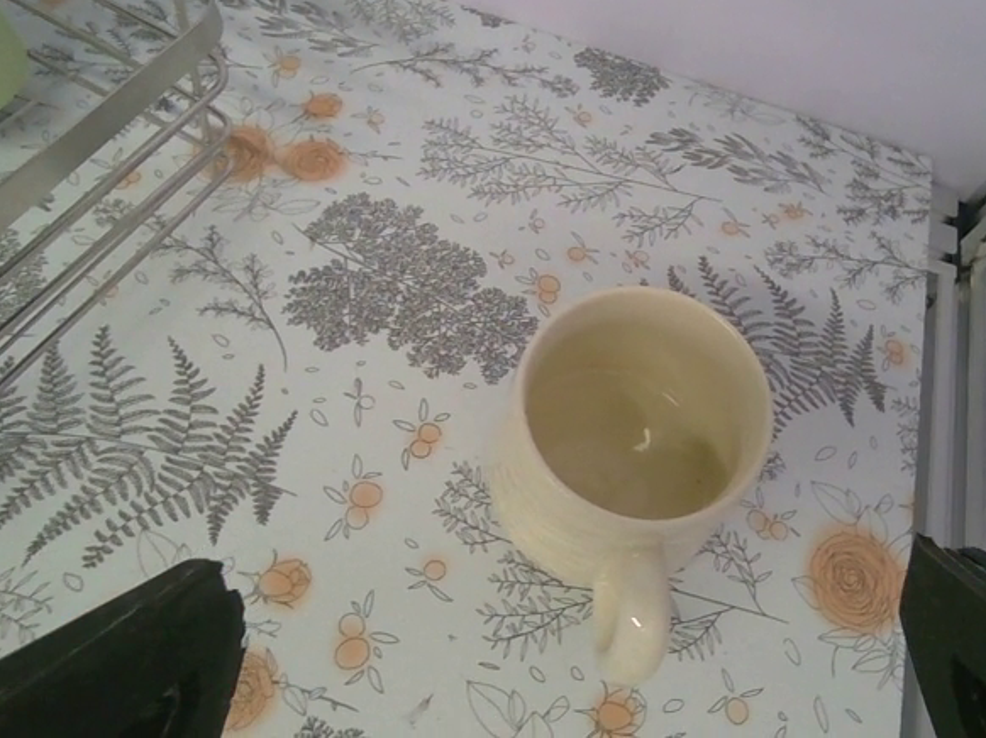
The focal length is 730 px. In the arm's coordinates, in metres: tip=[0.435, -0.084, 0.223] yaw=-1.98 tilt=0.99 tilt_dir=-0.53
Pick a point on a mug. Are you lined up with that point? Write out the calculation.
Mug: pixel (639, 424)
Where the gripper would land, going straight down: (491, 706)
Error right in the image ≈ 0.059 m
Error up in the image ≈ 0.116 m
Image right, in the arm's axes = (cos(yaw), sin(yaw)) = (cos(-1.98), sin(-1.98)) = (-0.398, -0.917)
Image up, in the arm's axes = (-sin(yaw), cos(yaw)) = (0.917, -0.398)
Move = error right · image right + error up · image up = 0.059 · (-0.398, -0.917) + 0.116 · (0.917, -0.398) = (0.083, -0.100) m
New position = tip + move = (0.435, -0.084) + (0.083, -0.100) = (0.518, -0.184) m
Distance to move = √(0.083² + (-0.100)²) = 0.130 m
Lined up (within 0.02 m)? 0.130 ≥ 0.02, so no
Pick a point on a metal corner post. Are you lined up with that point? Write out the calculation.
Metal corner post: pixel (954, 349)
Where the gripper would land, going straight down: (491, 706)
Error right in the image ≈ 0.245 m
Error up in the image ≈ 0.182 m
Image right, in the arm's axes = (cos(yaw), sin(yaw)) = (cos(-1.98), sin(-1.98)) = (-0.398, -0.917)
Image up, in the arm's axes = (-sin(yaw), cos(yaw)) = (0.917, -0.398)
Move = error right · image right + error up · image up = 0.245 · (-0.398, -0.917) + 0.182 · (0.917, -0.398) = (0.069, -0.297) m
New position = tip + move = (0.435, -0.084) + (0.069, -0.297) = (0.504, -0.381) m
Distance to move = √(0.069² + (-0.297)²) = 0.305 m
Lined up (within 0.02 m)? 0.305 ≥ 0.02, so no
